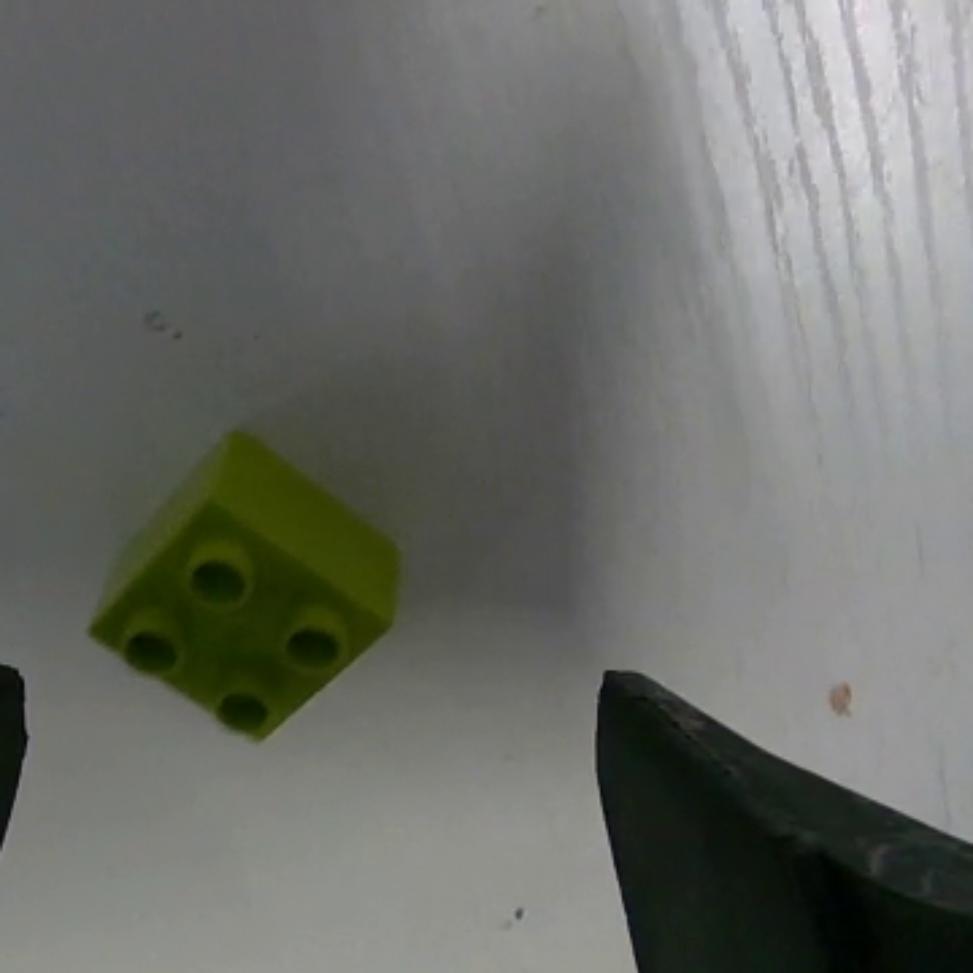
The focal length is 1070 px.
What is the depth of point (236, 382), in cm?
15.0
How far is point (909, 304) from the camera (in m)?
0.136
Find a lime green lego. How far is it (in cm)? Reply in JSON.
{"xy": [258, 587], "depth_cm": 14.4}
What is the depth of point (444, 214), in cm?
13.4
